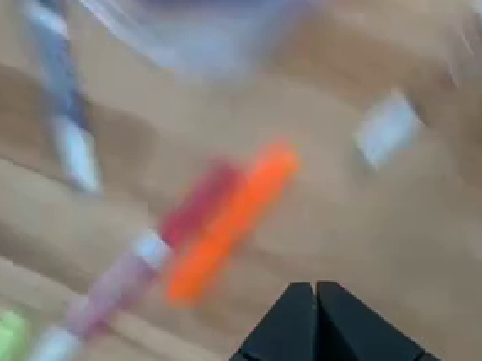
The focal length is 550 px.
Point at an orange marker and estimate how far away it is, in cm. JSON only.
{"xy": [258, 193], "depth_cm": 25.5}
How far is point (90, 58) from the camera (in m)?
0.272
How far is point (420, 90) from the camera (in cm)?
25.6
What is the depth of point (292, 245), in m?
0.255
